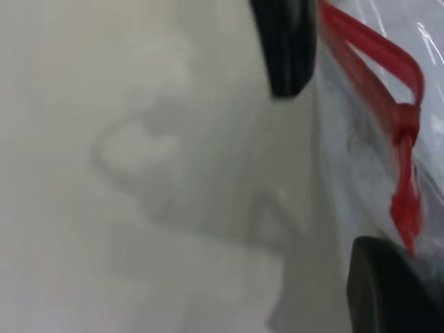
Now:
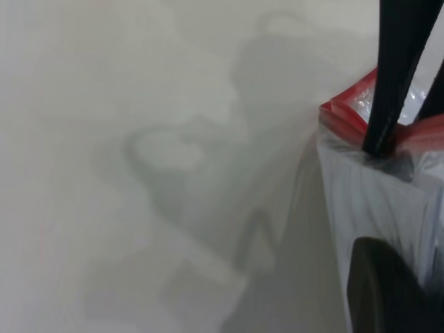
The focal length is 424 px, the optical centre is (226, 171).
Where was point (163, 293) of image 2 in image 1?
[169, 297]
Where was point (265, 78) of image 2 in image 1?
[212, 15]
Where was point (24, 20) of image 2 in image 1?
out of view
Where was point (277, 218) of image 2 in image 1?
[268, 173]
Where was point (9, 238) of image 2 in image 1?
out of view
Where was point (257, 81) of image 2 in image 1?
[205, 22]
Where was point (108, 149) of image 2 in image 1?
[67, 161]
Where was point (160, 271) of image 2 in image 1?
[160, 275]
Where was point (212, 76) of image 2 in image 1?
[153, 35]
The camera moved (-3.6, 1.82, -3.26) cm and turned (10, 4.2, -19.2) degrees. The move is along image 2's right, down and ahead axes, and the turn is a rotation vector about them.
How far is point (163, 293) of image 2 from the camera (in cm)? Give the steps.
Match in image 1: (169, 297)
Lens distortion: small
With the camera's turn undone = (169, 297) rotated by (-10, -4.2, 19.2) degrees = (78, 350)
Shift in x = 78 - 163 = -85 px
Pixels from centre = 78 - 226 = -148 px
Depth = (focal length · move right - pixels from centre · move ahead) / shift = (424 · (-3.6) - (-148) · (-3.26)) / (-85) = (-1526.4 - 482.48) / (-85) = -2008.88 / (-85) = 23.6 cm
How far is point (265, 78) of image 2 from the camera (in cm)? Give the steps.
Match in image 1: (212, 15)
Lens distortion: small
With the camera's turn undone = (212, 15) rotated by (-10, -4.2, 19.2) degrees = (221, 92)
Shift in x = 221 - 265 = -44 px
Pixels from centre = 221 - 226 = -5 px
Depth = (focal length · move right - pixels from centre · move ahead) / shift = (424 · (-3.6) - (-5) · (-3.26)) / (-44) = (-1526.4 - 16.3) / (-44) = -1542.7 / (-44) = 35.1 cm
